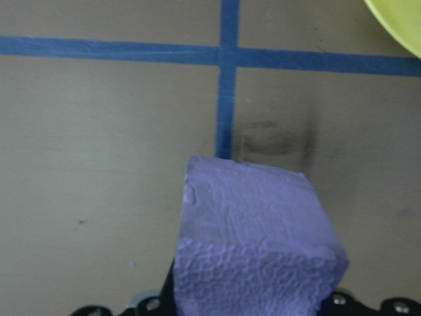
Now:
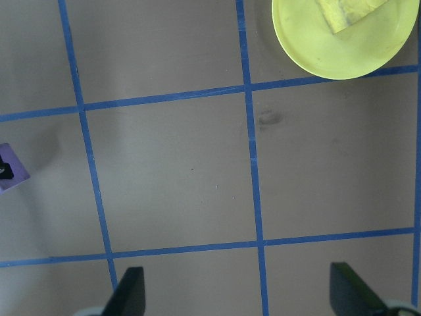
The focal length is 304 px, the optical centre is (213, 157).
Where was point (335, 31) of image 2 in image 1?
out of view
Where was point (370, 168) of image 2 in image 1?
out of view
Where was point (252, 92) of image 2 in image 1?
[239, 70]
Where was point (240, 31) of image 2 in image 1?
out of view
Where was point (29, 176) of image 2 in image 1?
out of view
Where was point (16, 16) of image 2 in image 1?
out of view
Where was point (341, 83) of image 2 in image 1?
out of view
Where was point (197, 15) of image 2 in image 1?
out of view
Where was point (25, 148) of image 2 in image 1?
out of view
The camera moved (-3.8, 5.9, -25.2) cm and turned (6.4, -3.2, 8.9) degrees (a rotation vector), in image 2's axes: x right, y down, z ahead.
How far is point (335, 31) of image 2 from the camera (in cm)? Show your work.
Same point in image 1: out of view, so can't triangulate
Depth ≈ 39.2 cm
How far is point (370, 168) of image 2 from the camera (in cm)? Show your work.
Same point in image 1: out of view, so can't triangulate
Depth ≈ 44.1 cm
